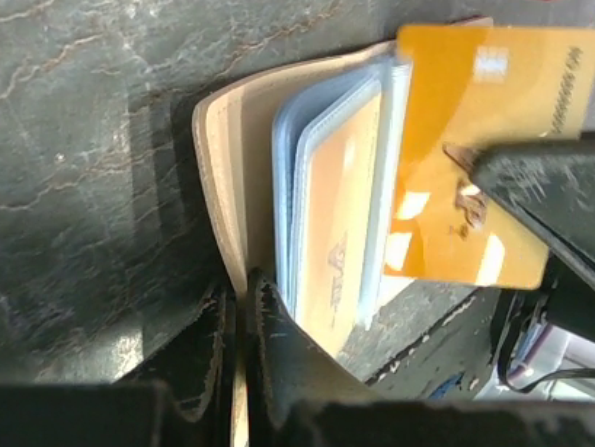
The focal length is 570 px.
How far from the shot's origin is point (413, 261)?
0.634 feet

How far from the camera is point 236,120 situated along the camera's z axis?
0.12m

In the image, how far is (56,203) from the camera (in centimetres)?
10.2

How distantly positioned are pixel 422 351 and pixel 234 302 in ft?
0.68

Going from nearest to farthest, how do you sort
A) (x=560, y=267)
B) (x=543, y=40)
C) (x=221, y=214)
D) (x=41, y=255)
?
(x=41, y=255) < (x=221, y=214) < (x=543, y=40) < (x=560, y=267)

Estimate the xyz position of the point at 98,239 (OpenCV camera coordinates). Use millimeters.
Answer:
(-40, 3, 113)

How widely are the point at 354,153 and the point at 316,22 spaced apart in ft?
0.11

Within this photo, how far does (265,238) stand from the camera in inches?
5.62

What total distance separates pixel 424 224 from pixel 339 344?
4.7 centimetres

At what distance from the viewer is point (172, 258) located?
0.433 feet

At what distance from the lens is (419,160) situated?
0.584ft

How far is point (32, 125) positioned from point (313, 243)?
0.243 feet

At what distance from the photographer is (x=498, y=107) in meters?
0.17

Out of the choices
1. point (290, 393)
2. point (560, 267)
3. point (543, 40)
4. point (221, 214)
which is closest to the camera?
point (290, 393)

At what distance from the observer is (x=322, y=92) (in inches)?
5.46

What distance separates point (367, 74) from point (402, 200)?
0.152 ft

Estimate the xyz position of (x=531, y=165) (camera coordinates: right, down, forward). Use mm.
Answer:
(67, -17, 170)

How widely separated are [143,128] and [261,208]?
3.8 cm

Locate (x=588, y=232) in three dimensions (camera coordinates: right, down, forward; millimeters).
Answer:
(87, 3, 178)

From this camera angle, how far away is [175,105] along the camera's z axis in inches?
4.58

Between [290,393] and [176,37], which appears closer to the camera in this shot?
[290,393]

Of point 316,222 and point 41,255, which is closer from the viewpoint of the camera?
point 41,255

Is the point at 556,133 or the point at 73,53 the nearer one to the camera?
the point at 73,53
